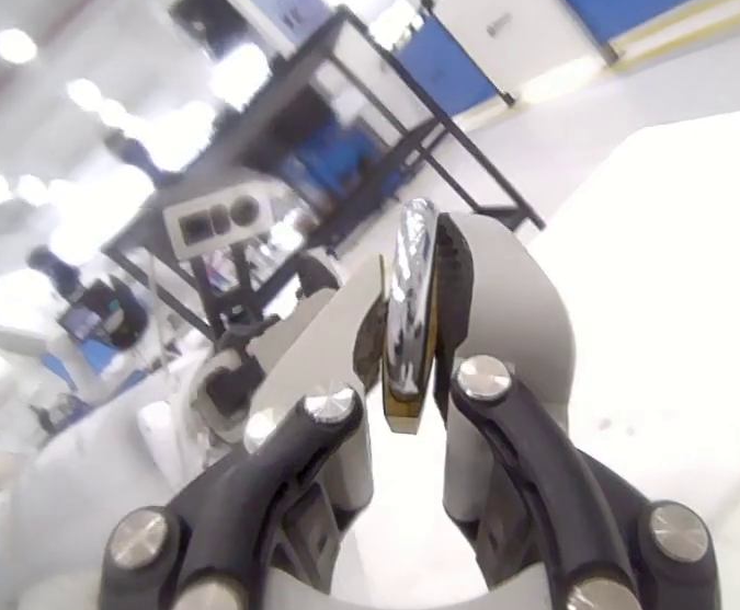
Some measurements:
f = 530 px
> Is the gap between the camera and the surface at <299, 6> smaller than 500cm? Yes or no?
Yes
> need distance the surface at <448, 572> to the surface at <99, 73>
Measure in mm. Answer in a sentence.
A string stretched from the surface at <448, 572> to the surface at <99, 73> would measure 5398mm.
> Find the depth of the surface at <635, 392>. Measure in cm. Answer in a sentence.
Along the camera's viewing axis, the surface at <635, 392> is 37.3cm out.
